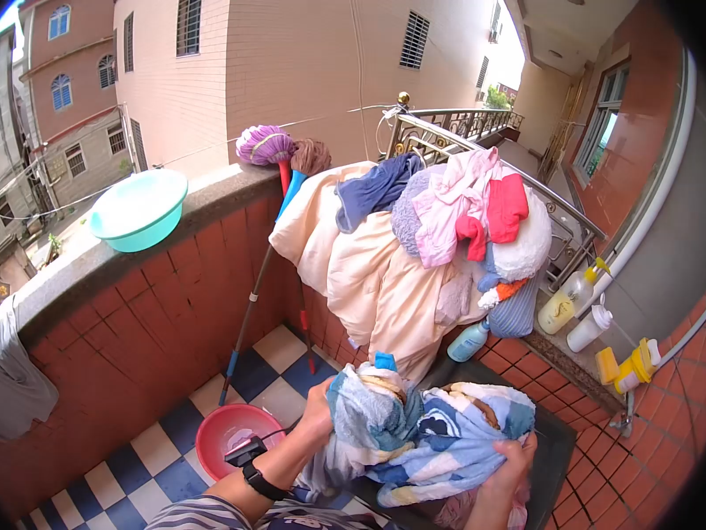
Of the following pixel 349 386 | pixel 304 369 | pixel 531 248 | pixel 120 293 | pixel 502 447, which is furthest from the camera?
pixel 304 369

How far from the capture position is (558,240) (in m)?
1.485

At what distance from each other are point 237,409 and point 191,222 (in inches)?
34.87

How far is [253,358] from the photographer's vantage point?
137.9 centimetres

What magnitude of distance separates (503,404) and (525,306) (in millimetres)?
409

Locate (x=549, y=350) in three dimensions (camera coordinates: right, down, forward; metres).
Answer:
(0.593, 0.252, 0.620)

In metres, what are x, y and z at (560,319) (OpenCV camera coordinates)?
(0.563, 0.146, 0.559)

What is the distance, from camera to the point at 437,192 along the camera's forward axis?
0.599 metres

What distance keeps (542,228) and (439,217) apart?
26.8cm

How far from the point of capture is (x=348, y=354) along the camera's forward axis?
1395 mm

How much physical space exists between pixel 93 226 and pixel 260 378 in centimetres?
115.2

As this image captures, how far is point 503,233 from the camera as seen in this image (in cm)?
50.2

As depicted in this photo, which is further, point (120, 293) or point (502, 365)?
point (502, 365)

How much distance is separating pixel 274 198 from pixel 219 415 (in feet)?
3.251

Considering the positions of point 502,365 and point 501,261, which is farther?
point 502,365

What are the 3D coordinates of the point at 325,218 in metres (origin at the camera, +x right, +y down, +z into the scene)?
(-0.088, -0.149, 0.849)

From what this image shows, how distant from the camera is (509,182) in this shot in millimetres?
544

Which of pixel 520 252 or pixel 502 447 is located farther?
pixel 520 252

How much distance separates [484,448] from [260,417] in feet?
3.838

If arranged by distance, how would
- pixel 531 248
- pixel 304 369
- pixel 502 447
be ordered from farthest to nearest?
pixel 304 369, pixel 531 248, pixel 502 447

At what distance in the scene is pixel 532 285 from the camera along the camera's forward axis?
0.589 meters

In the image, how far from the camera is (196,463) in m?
0.896

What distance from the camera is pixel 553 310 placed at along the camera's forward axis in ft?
1.872
